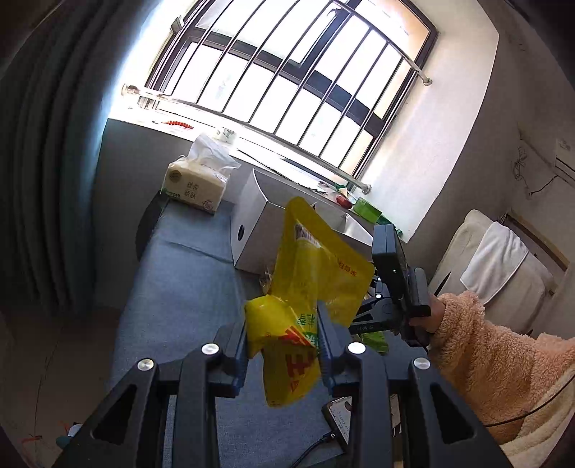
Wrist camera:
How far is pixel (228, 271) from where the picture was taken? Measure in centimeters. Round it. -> 33 cm
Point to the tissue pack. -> (196, 184)
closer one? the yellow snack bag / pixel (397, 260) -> the yellow snack bag
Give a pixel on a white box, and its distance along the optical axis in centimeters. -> (257, 234), 33 cm
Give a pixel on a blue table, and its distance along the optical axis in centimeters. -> (187, 288), 26 cm
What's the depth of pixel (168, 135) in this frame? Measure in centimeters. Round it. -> 43 cm
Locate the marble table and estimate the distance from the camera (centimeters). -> marble table not found
